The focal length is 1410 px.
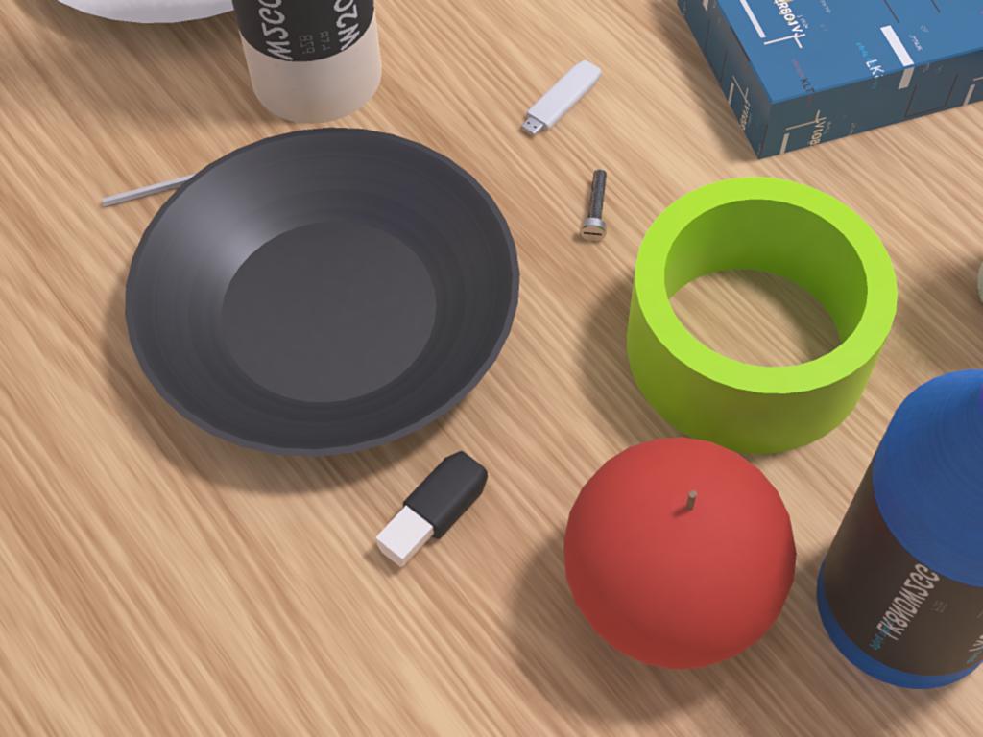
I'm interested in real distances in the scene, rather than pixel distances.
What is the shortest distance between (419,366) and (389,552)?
81 mm

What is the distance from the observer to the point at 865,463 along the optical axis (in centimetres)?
54.2

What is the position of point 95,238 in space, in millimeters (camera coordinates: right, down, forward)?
(-170, -56, 603)

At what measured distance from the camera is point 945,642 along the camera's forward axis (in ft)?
1.495

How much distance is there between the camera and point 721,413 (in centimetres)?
52.4

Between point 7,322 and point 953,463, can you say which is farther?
point 7,322

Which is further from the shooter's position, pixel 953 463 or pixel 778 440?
pixel 778 440

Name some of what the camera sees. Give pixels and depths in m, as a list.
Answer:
- bolt (595, 211): 0.595 m

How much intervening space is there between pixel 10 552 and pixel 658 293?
0.860 feet

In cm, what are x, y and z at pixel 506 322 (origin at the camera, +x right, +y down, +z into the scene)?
(0.6, -1.8, 54.8)

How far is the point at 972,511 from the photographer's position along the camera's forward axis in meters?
0.397

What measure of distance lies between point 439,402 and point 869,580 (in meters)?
0.172

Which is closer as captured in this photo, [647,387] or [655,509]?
[655,509]

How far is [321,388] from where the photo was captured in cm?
55.9

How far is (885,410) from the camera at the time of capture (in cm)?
55.4

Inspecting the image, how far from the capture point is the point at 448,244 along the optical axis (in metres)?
0.585

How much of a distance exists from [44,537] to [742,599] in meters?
0.263

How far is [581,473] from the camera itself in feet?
1.779
